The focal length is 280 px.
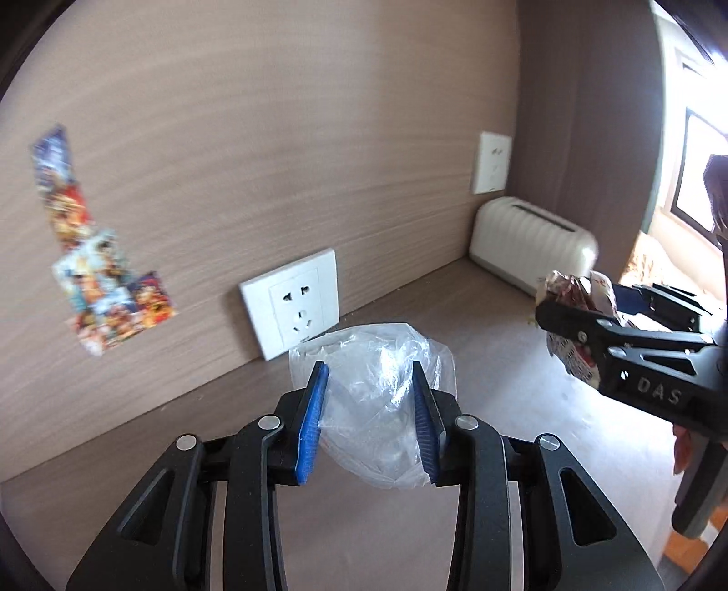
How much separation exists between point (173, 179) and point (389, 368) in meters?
0.17

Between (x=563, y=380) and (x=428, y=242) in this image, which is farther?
(x=428, y=242)

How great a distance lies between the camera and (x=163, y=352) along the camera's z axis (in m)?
0.18

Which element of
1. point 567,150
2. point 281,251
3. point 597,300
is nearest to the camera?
point 597,300

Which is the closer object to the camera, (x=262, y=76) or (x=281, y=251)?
(x=262, y=76)

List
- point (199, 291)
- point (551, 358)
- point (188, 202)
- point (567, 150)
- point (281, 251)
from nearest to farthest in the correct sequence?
point (188, 202) → point (199, 291) → point (281, 251) → point (551, 358) → point (567, 150)

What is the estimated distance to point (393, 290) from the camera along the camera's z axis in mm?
330

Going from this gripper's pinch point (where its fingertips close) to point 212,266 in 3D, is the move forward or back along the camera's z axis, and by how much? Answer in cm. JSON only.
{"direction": "forward", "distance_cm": 4.8}

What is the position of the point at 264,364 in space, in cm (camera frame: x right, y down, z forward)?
(-9.2, 5.6, 24.3)

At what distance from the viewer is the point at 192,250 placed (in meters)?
0.16

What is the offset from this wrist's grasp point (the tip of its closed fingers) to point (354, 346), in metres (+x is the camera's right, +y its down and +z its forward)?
(-0.005, -0.015, 0.002)

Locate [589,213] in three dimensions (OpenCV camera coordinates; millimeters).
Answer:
(317, -127, 284)

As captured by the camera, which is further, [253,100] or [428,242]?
[428,242]

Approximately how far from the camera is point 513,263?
322 millimetres

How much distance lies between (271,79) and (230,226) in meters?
0.11

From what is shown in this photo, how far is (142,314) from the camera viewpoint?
0.16 meters

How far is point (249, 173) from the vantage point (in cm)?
16.1

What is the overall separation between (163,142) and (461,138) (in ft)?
0.94

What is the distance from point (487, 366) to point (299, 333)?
0.18 meters

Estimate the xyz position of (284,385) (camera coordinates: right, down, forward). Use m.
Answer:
(-0.069, 0.070, 0.227)

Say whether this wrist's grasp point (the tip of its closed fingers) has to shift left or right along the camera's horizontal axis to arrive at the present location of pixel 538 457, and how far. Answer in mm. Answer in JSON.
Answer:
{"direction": "right", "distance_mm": 49}

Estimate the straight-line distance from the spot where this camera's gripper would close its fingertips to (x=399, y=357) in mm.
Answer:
19

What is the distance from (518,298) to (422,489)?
263 mm

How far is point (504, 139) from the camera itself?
30.7 cm

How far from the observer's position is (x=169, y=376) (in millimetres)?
193

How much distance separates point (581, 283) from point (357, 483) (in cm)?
19.3

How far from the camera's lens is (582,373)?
12.4cm
